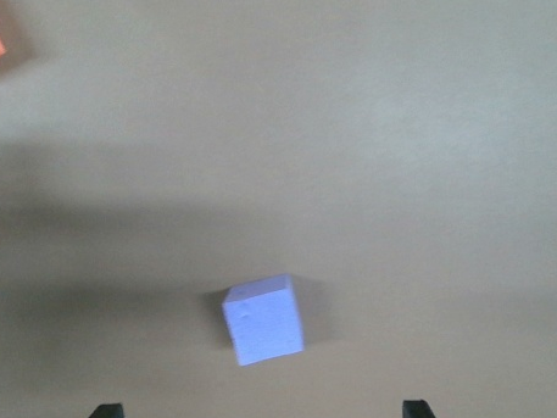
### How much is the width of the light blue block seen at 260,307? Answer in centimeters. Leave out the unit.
6.3

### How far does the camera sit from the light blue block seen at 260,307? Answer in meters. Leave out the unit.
0.415

